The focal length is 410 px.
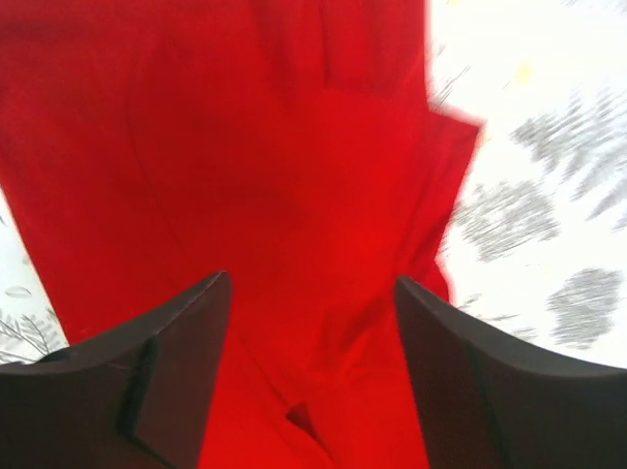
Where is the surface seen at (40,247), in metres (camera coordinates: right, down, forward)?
(-0.144, 0.007, 0.212)

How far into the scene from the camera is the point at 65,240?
0.213 meters

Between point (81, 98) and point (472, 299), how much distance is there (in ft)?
0.817

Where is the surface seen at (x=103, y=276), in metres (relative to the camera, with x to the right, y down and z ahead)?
(-0.114, 0.023, 0.220)

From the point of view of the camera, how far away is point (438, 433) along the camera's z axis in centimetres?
9.7

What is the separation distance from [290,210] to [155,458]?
156mm

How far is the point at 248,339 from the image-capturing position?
9.44 inches

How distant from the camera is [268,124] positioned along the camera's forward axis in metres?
0.216

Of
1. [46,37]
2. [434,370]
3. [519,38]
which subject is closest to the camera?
[434,370]

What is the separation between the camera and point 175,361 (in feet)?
0.311

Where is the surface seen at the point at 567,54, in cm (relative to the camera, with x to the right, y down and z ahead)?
(14.7, -10.4, 23.2)

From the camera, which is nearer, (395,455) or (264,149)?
(264,149)

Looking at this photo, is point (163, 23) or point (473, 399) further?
point (163, 23)

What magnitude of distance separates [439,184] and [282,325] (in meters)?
0.124

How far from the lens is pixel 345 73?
8.51 inches

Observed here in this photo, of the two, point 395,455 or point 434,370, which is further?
point 395,455

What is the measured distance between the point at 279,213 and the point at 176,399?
0.141m

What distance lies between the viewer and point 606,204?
0.844 feet

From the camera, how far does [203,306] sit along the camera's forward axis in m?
0.117

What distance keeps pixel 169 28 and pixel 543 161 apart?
0.734 feet

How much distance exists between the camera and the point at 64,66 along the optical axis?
195 mm

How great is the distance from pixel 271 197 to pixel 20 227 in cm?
13.2

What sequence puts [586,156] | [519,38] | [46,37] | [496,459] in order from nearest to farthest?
[496,459], [46,37], [519,38], [586,156]
